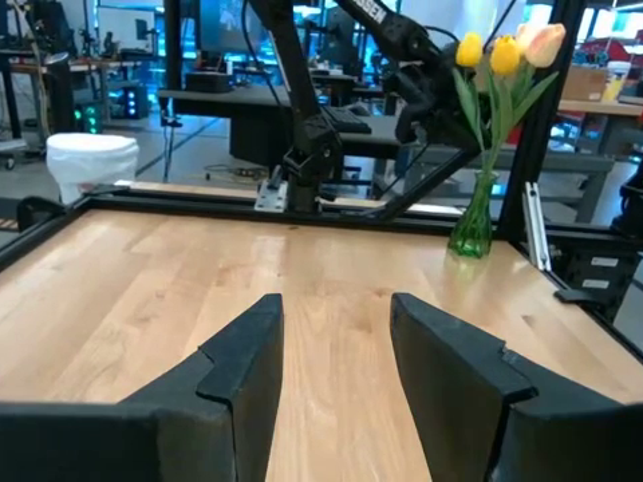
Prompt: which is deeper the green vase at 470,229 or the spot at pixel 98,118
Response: I think the spot at pixel 98,118.

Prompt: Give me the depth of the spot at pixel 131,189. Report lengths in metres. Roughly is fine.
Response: Depth: 0.8 m.

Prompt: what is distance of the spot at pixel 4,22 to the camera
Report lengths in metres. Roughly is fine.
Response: 3.8 m.

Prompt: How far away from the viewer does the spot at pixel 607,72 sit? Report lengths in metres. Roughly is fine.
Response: The depth is 2.7 m.

